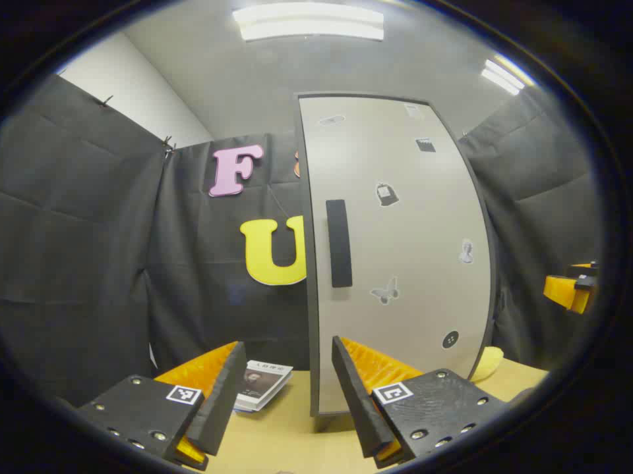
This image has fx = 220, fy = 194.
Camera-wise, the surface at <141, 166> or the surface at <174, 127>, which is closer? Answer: the surface at <141, 166>
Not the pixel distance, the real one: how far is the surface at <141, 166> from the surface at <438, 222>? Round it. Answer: 125 cm
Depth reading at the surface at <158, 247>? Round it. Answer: 79 cm
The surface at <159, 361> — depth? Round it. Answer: 65 cm
